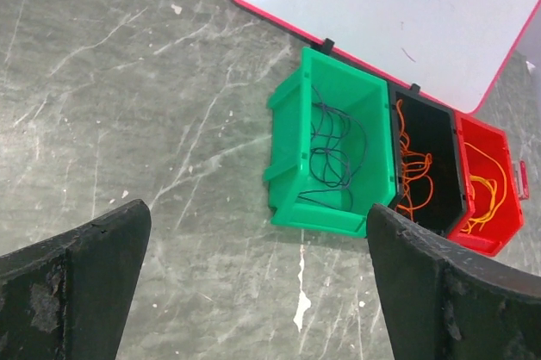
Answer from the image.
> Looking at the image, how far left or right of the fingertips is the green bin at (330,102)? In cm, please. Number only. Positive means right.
+7.6
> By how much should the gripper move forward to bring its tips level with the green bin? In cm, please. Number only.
27.5
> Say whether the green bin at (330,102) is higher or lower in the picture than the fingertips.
higher
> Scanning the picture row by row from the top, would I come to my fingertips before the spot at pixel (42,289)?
yes
